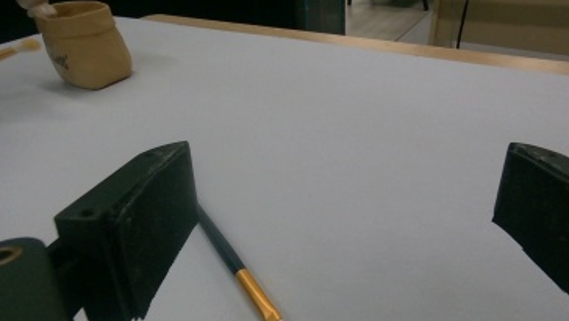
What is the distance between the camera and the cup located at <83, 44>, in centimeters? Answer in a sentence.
Along the camera's viewing axis, the cup located at <83, 44> is 35.0 centimeters out.
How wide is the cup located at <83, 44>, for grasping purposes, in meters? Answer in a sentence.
The cup located at <83, 44> is roughly 0.075 meters across.
